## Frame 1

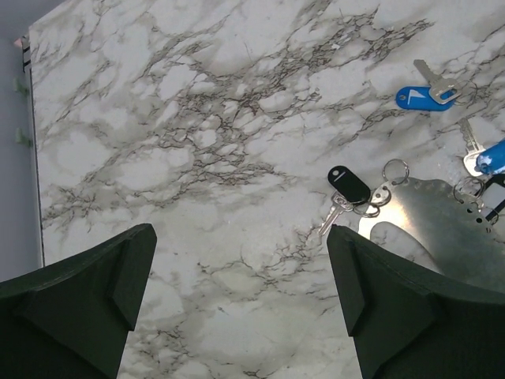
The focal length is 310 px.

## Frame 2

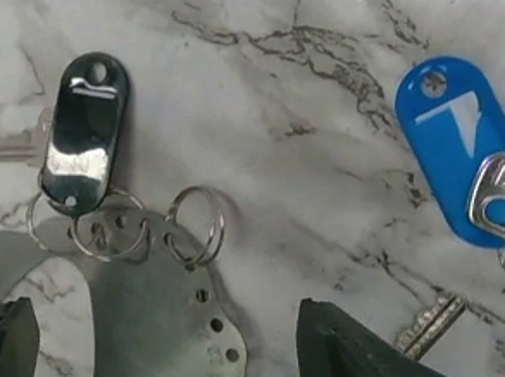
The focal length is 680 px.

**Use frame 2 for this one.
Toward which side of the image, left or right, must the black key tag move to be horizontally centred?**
right

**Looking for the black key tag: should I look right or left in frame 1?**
right

